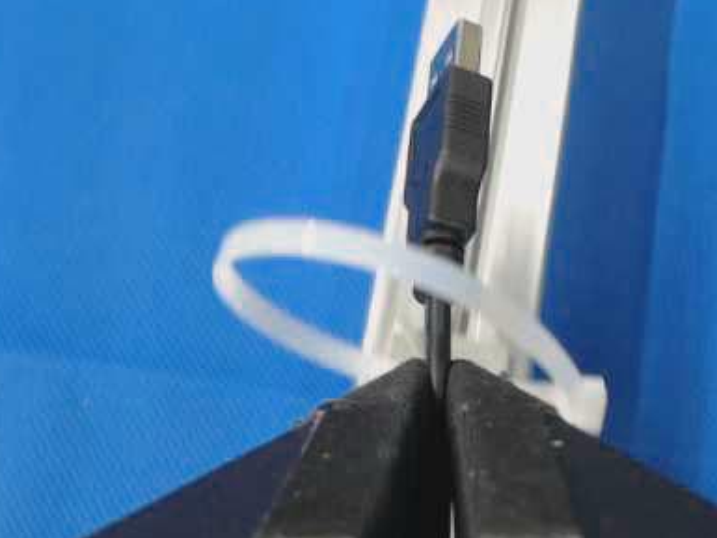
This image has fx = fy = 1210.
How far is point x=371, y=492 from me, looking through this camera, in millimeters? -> In camera coordinates, point x=371, y=492 has a depth of 97 millimeters.
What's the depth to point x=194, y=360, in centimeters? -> Seen from the camera, point x=194, y=360 lies at a depth of 23.6 centimeters.
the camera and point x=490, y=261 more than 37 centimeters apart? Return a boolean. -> False
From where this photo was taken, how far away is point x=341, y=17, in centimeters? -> The depth of point x=341, y=17 is 26.7 centimeters.
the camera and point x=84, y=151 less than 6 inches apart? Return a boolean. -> False
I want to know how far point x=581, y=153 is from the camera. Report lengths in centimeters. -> The camera sees point x=581, y=153 at a depth of 25.5 centimeters.
